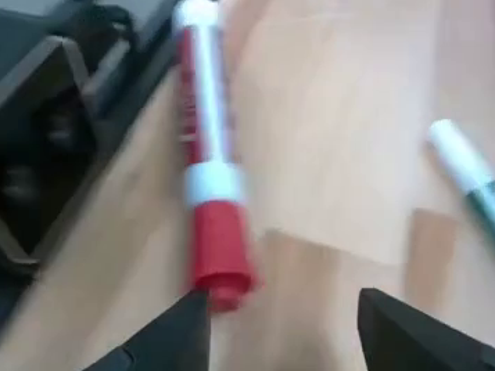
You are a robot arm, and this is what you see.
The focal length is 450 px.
the red marker near <214, 173> left or right of hand ... Left.
forward gap from the jaw tips along the gripper's axis to the red marker near <214, 173> ... 3.1 cm.
vertical aim offset for the red marker near <214, 173>, gripper frame ... 2.5 cm up.
